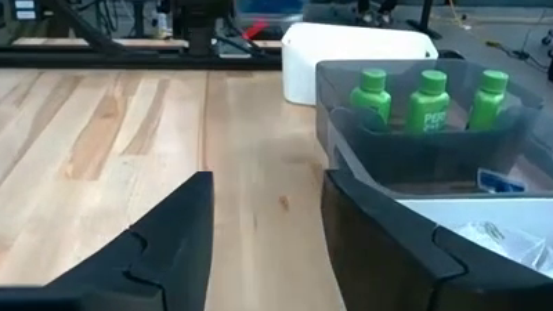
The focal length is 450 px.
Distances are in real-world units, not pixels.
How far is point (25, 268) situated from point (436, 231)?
31.8cm

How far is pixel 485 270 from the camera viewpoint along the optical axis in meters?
0.066

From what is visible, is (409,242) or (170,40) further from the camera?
(170,40)

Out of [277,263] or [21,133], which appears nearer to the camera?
[277,263]

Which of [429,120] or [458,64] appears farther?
[458,64]

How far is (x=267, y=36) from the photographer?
0.800 metres

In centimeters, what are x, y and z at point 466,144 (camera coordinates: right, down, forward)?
(17.4, -1.1, 43.2)

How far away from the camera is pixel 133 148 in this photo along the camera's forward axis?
474 millimetres

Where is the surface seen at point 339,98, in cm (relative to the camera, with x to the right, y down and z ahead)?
(5.7, -5.3, 42.1)

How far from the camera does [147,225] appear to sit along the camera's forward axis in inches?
2.96

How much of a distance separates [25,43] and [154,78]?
0.270m

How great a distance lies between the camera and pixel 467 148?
434mm

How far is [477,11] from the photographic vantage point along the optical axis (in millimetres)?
4564

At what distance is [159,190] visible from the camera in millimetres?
410

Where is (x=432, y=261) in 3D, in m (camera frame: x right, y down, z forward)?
(0.022, 0.015, 0.068)

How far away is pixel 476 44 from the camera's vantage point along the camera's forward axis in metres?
4.066

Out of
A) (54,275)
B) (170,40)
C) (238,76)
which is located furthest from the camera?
(170,40)

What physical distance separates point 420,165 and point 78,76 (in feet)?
1.661

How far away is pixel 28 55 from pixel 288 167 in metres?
0.492

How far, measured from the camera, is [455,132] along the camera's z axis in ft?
1.388

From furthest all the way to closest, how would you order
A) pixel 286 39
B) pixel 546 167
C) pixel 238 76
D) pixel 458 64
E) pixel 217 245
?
pixel 238 76
pixel 286 39
pixel 458 64
pixel 546 167
pixel 217 245

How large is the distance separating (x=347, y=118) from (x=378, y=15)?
420.9 centimetres

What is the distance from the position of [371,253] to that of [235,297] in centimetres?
24.4
